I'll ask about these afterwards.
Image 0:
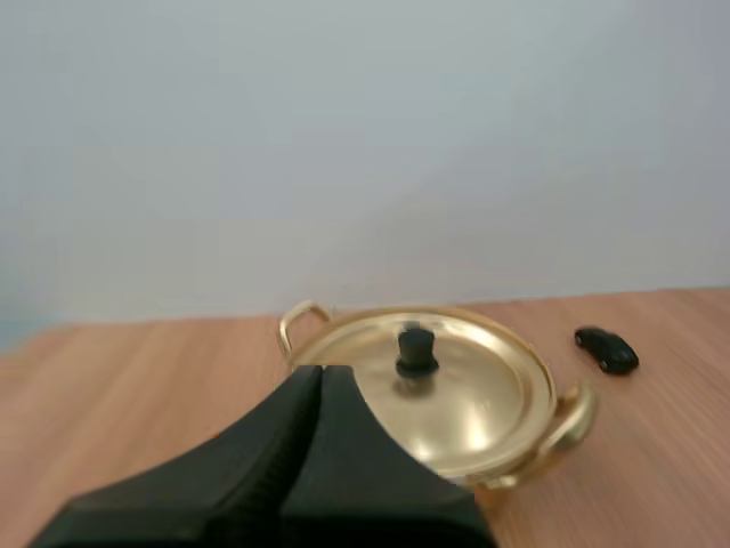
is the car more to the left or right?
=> Right.
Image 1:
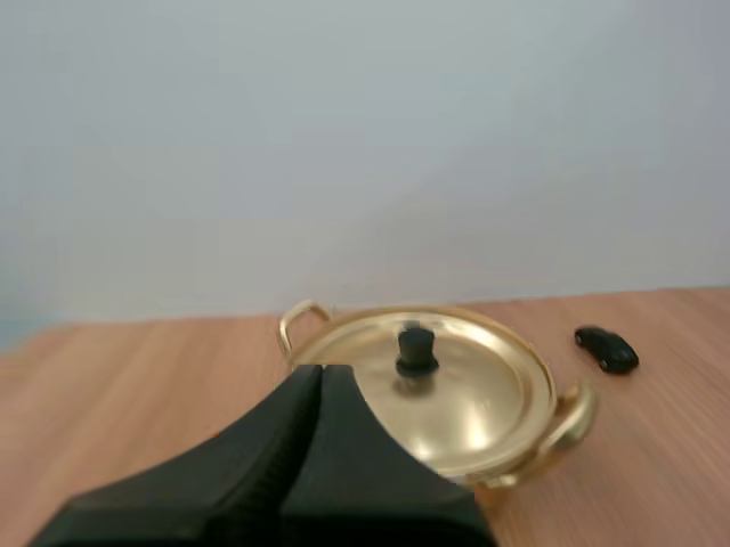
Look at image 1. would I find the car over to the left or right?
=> Right.
